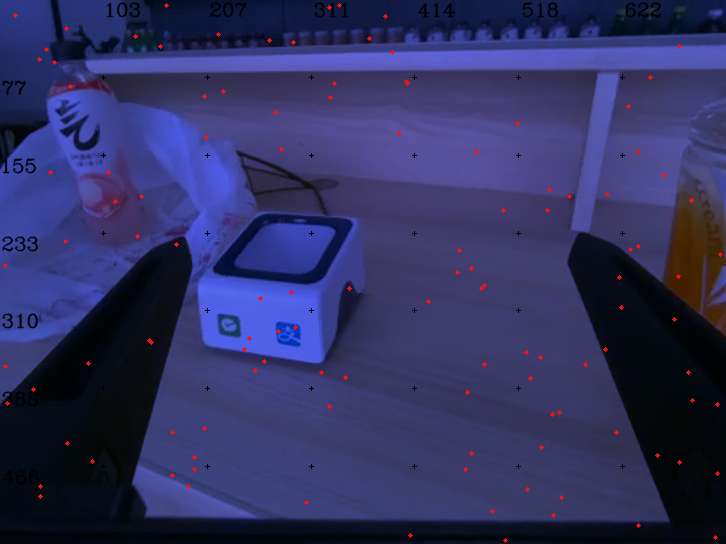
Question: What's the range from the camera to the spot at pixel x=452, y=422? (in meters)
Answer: 0.309 m

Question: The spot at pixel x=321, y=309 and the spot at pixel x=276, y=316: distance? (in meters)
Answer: 0.033 m

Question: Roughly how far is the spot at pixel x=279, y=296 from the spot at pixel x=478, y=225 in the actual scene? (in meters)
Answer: 0.292 m

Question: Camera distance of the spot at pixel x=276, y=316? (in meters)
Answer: 0.339 m

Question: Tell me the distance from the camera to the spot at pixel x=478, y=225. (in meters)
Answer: 0.551 m

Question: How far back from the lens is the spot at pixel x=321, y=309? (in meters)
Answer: 0.334 m

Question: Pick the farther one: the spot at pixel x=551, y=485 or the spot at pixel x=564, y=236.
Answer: The spot at pixel x=564, y=236

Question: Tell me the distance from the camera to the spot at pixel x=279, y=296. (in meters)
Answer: 0.336 m

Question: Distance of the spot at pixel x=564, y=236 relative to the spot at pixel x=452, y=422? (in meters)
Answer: 0.288 m

